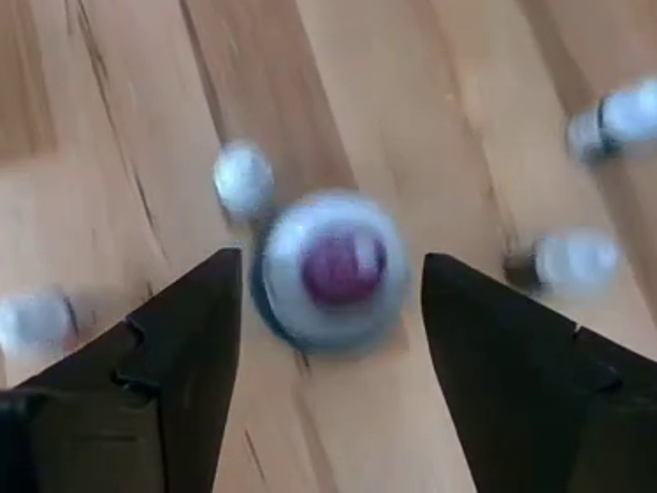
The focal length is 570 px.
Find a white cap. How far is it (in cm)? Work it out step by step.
Pixel: (243, 169)
Opposite edges: (217, 187), (272, 173)
Size in pixels = √((272 - 217)² + (187 - 173)²) = 57 px
Actual size ≈ 1.8 cm
Depth = focal length · actual size / size in pixels = 570 · 1.8 / 57 = 18.0 cm
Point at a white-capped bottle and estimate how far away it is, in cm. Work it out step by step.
Pixel: (636, 113)
Opposite edges: (618, 92), (638, 142)
Size in pixels = √((638 - 618)² + (142 - 92)²) = 54 px
Actual size ≈ 1.8 cm
Depth = focal length · actual size / size in pixels = 570 · 1.8 / 54 = 19.0 cm
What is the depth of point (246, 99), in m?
0.213
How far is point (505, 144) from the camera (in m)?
0.215
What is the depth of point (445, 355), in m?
0.096
